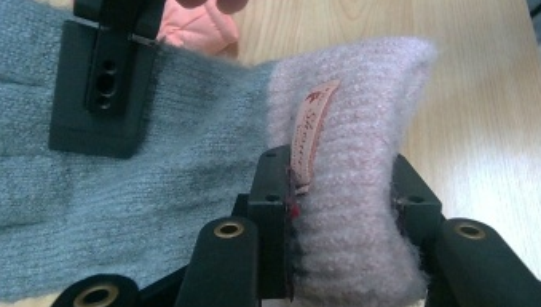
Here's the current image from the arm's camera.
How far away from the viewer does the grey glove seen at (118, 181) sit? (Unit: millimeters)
133mm
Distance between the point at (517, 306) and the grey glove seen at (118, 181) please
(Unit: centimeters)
12.7cm
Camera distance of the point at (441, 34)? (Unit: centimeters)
25.6cm
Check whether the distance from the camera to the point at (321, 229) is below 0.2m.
yes
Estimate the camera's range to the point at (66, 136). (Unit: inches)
5.3in
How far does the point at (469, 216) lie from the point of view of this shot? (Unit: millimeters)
196mm
